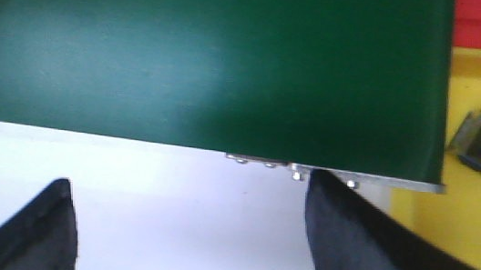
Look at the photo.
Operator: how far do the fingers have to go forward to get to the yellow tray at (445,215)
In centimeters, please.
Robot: 15.0 centimeters or so.
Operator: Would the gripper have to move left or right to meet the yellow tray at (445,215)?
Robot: The answer is right.
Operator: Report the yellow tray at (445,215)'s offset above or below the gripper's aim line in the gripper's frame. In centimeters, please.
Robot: You'd move 11.1 centimeters down.
